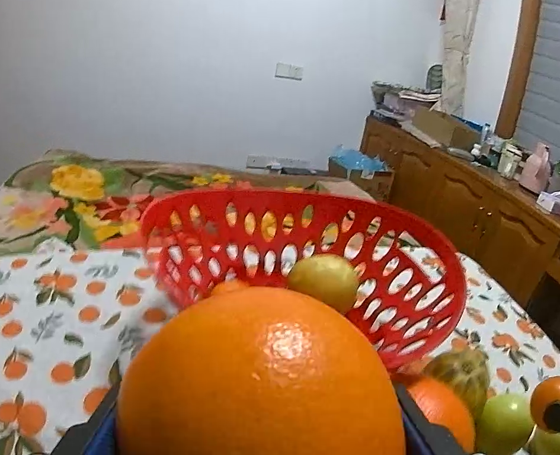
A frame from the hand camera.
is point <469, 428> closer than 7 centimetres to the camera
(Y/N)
N
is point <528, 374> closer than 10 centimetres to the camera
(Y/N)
N
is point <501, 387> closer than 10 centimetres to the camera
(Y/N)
N
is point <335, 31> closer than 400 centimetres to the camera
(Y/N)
Y
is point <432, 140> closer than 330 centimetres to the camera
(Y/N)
Y
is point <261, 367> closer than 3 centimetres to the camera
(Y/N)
N
